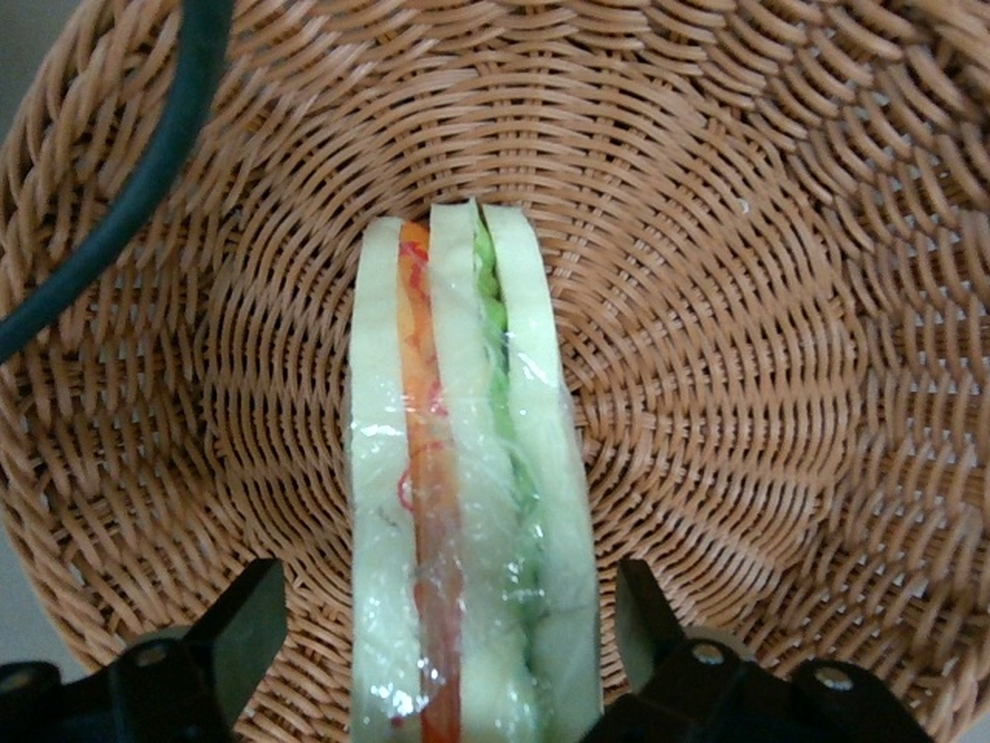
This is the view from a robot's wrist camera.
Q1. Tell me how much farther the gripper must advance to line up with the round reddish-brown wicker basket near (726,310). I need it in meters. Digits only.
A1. 0.032

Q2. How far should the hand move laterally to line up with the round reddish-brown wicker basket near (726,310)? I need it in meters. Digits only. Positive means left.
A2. -0.082

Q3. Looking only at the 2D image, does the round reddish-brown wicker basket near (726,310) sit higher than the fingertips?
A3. yes

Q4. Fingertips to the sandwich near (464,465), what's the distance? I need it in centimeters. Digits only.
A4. 5.0

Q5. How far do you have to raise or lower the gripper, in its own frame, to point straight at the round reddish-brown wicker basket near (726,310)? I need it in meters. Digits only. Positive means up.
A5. 0.069

